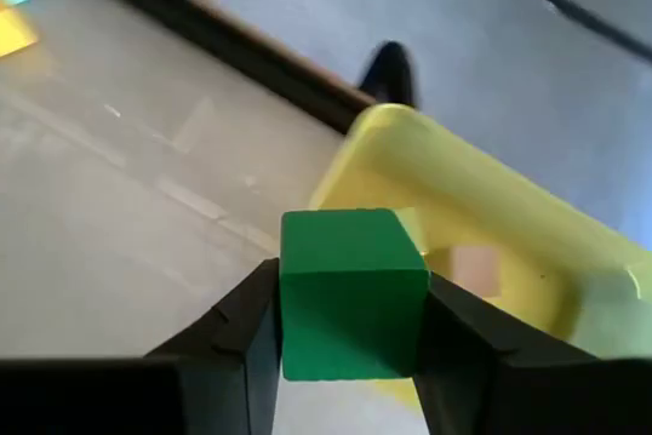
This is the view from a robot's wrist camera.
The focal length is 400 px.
Query: For grasp planning: is the width of the green block located at <348, 290> less than 1.3 centimeters?
Result: no
Query: Which way must the tan block located at <474, 268> move to be centred horizontally in the photo, right or left?
Result: left
Query: State which way the yellow tray located at <516, 229> must move sideways for it to be horizontally centred in the photo.
Result: left
Query: depth check: moving the tan block located at <474, 268> to the green block located at <348, 290>, does it go closer to the camera or farther from it?
Result: closer
